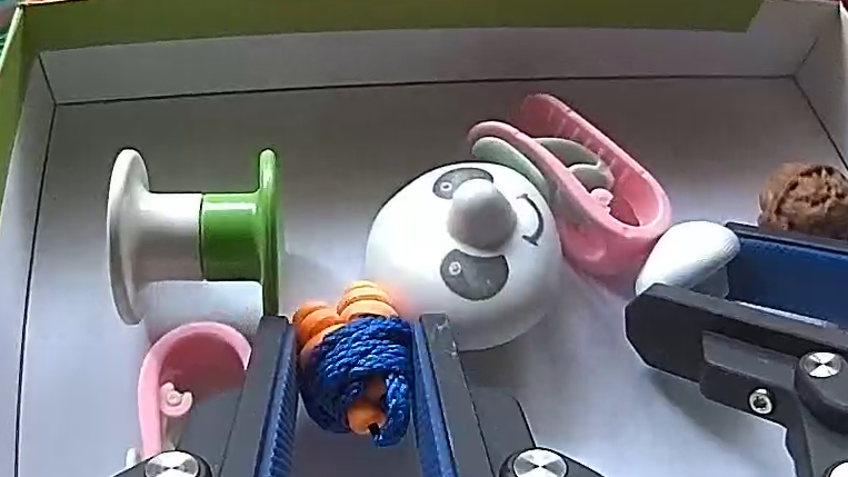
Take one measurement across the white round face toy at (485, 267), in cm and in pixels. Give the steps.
Real size: about 3.8 cm
Edges: (405, 186), (537, 319)
Apparent size = sqrt((537 - 405)^2 + (319 - 186)^2) = 187 px
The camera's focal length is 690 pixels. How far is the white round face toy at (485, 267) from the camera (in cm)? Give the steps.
Depth = focal length * real size / apparent size = 690 * 3.8 / 187 = 14.0 cm
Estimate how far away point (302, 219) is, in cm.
15.6
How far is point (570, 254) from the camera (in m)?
0.152
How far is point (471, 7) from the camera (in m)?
0.165
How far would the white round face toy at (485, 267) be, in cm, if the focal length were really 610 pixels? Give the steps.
Depth = focal length * real size / apparent size = 610 * 3.8 / 187 = 12.4 cm
